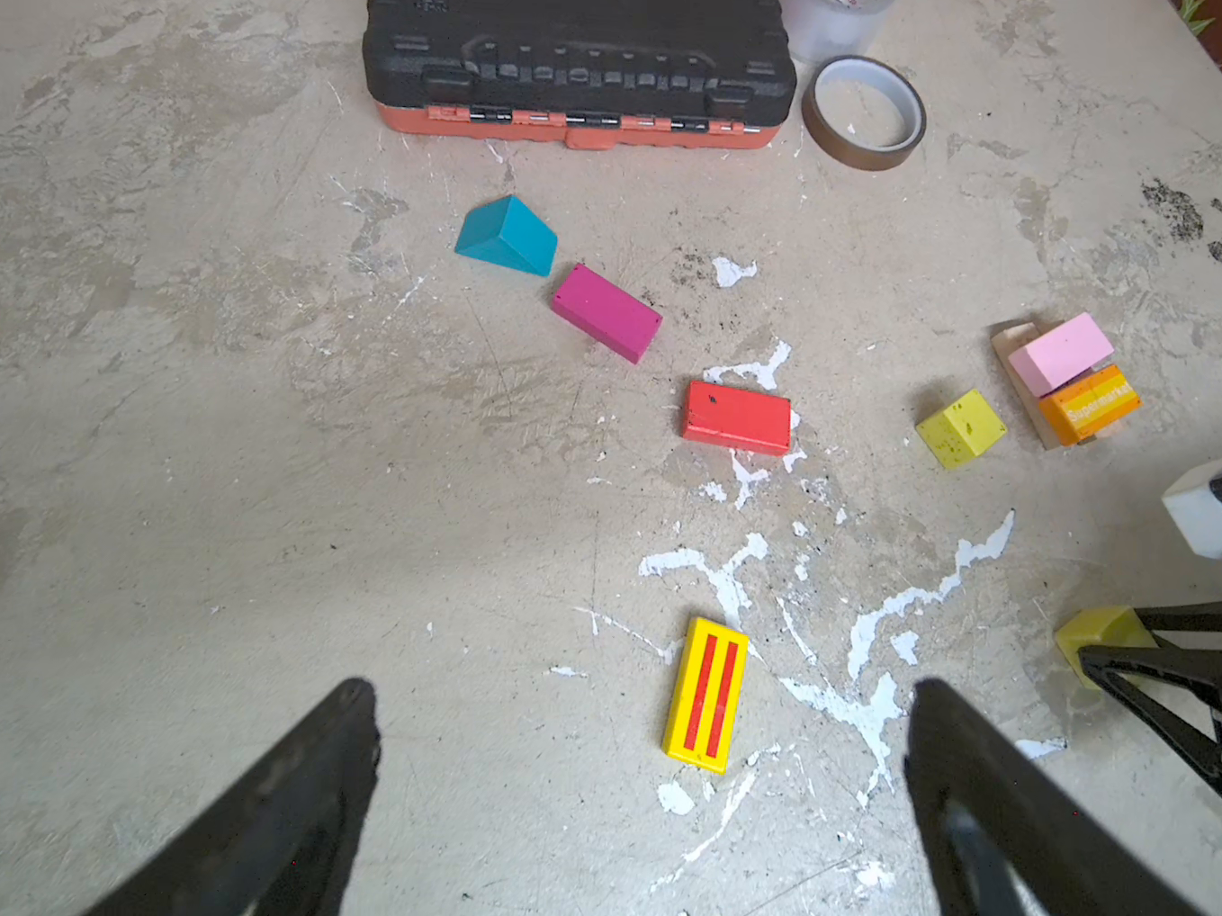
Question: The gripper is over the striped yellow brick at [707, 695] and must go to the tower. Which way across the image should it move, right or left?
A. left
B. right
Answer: B. right

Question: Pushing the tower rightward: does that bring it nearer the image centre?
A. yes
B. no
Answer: B. no

